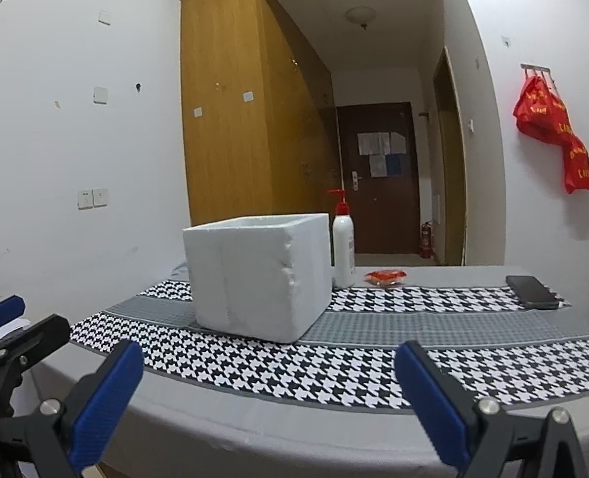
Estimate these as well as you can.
Give the depth of the small red packet at <386, 277> relative to the camera.
A: 11.3 cm B: 34.0 cm C: 59.0 cm D: 19.6 cm
Answer: C: 59.0 cm
What's the camera's distance to the white pump bottle at <343, 247>?
A: 110.7 cm B: 59.5 cm
Answer: B: 59.5 cm
depth from camera for pixel <207, 276>
A: 28.7 cm B: 42.7 cm
Answer: B: 42.7 cm
What's the camera depth reading for pixel <326, 270>?
A: 11.7 cm B: 24.1 cm C: 49.7 cm
Answer: C: 49.7 cm
At what distance from the camera does pixel <419, 67> appear?
A: 565.2 cm B: 1002.5 cm C: 318.6 cm
Answer: C: 318.6 cm
Say the depth of pixel <207, 27>.
A: 161.8 cm B: 351.5 cm
Answer: A: 161.8 cm
How far is pixel <138, 102> from me, looking through this camera?
A: 141.2 cm B: 259.1 cm
Answer: A: 141.2 cm
